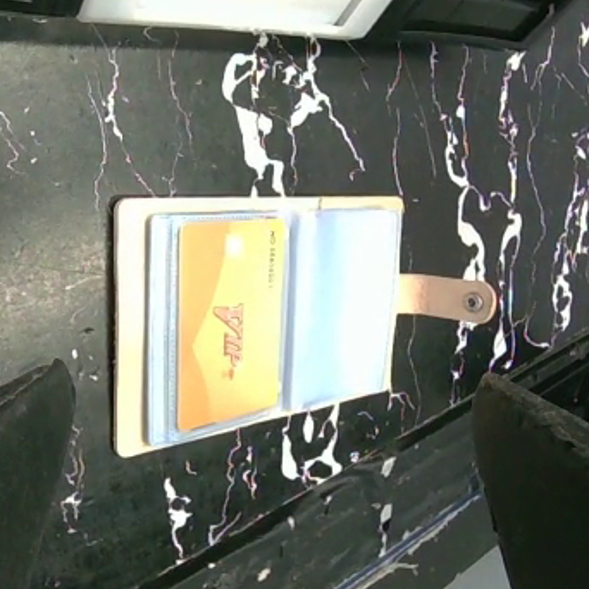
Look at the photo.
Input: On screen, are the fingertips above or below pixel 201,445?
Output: above
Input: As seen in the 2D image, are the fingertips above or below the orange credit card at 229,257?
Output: below
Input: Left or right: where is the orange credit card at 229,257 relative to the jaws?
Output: left
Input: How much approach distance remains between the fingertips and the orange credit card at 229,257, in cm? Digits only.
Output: 10.9
